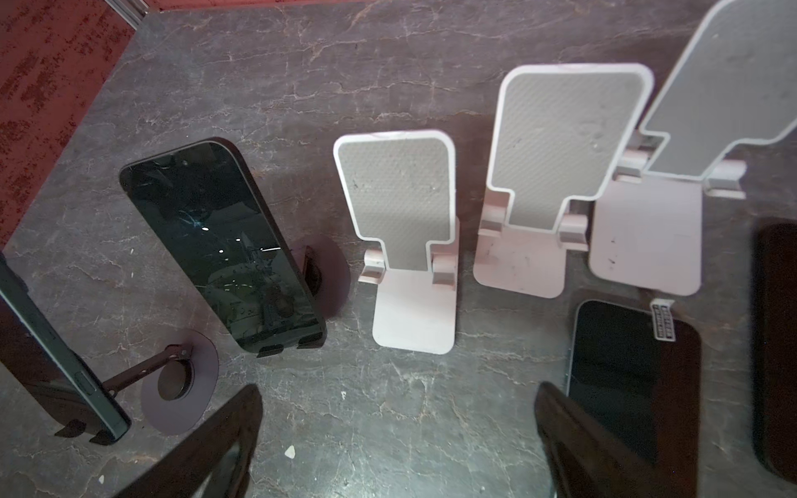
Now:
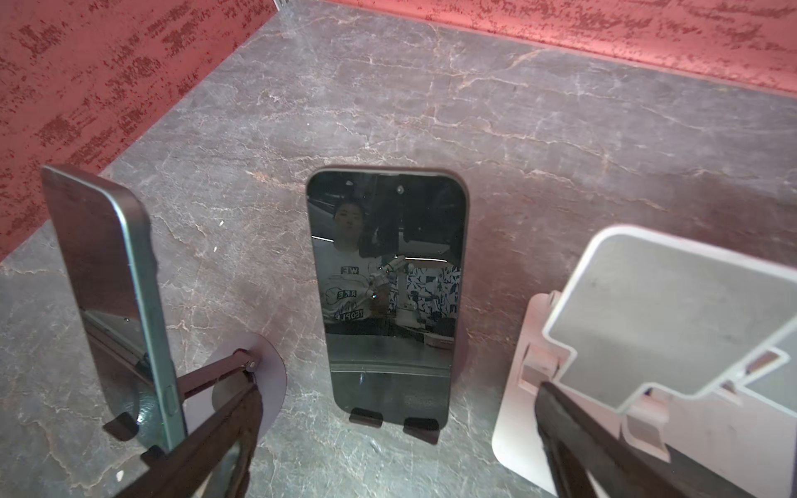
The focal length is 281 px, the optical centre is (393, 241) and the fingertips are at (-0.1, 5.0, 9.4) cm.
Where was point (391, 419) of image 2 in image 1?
[289, 344]
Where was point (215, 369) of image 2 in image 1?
[145, 364]
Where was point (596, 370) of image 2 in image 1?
[399, 247]
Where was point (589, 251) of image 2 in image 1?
[337, 162]
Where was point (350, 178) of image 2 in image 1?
[149, 169]
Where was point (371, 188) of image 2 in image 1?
[172, 171]
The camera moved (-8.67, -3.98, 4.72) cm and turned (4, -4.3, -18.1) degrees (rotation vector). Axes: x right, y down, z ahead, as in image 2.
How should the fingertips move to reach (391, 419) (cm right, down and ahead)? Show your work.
Match in image 1: (289, 344)
Lens distortion: small
Corrected for the turn = (289, 344) rotated by (-4, 4.3, 18.1) degrees = (280, 329)
Parallax in x = 280 - 391 = -111 px
Pixels from centre = 280 - 393 = -113 px
Depth = (focal length * move right - pixels from centre * move ahead) / parallax = (281 * (-8.67) - (-113) * 4.72) / (-111) = (-2436.27 - (-533.36)) / (-111) = -1902.91 / (-111) = 17.1 cm
Right of the camera ~ -0.1 cm
Down from the camera ~ 10.1 cm
Offset = (right, down, depth) - fingertips = (-0.1, 10.1, 17.1) - (-0.1, 5.0, 9.4) = (0.0, 5.1, 7.7) cm
Would the fingertips close on that exact spot? no
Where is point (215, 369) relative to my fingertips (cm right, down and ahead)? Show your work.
Match in image 1: (145, 364)
Lens distortion: small
Corrected for the turn = (145, 364) rotated by (-4, 4.3, 18.1) degrees = (148, 301)
Parallax in y = 301 - 369 = -68 px
Pixels from centre = 301 - 241 = 60 px
Depth = (focal length * move down - pixels from centre * move ahead) / parallax = (281 * (-3.98) - 60 * 4.72) / (-68) = (-1118.38 - 283.2) / (-68) = -1401.58 / (-68) = 20.6 cm
Right of the camera ~ -13.1 cm
Down from the camera ~ 8.8 cm
Offset = (right, down, depth) - fingertips = (-13.1, 8.8, 20.6) - (-0.1, 5.0, 9.4) = (-13.0, 3.8, 11.2) cm
Would the fingertips close on that exact spot? no
